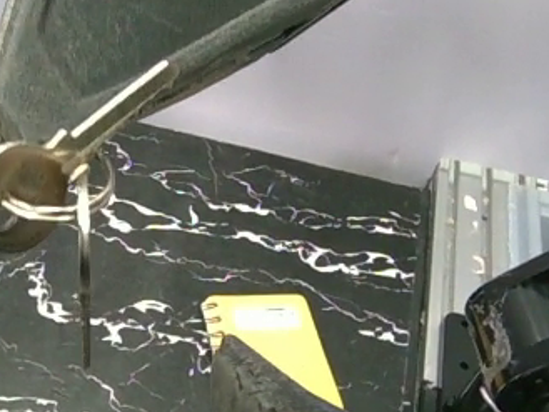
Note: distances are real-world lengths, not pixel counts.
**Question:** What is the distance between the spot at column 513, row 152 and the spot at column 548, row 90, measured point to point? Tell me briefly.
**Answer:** Somewhere around 0.066 metres.

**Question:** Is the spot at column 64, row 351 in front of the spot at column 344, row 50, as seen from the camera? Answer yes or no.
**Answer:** yes

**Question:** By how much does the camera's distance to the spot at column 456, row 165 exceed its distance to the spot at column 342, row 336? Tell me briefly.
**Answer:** 0.161 metres behind.

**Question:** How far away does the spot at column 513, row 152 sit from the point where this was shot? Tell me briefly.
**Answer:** Around 0.720 metres.

